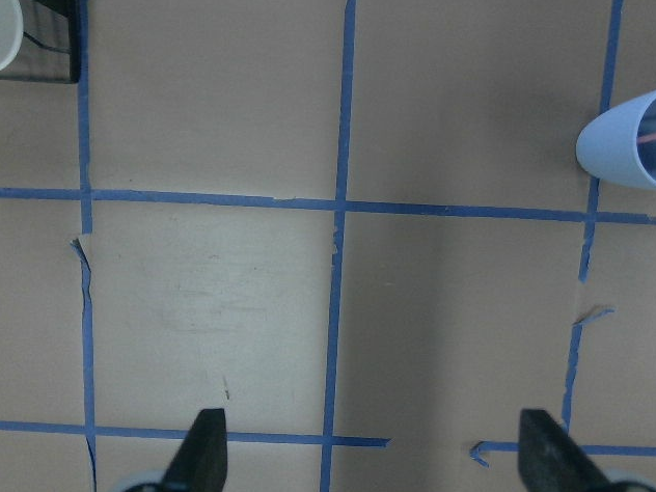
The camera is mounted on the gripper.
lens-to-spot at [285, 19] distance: 43.7 cm.
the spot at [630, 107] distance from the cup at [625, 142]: 3.1 cm.
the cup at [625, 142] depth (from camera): 35.8 cm.
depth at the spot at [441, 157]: 45.3 cm.
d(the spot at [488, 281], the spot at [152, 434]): 37.1 cm.
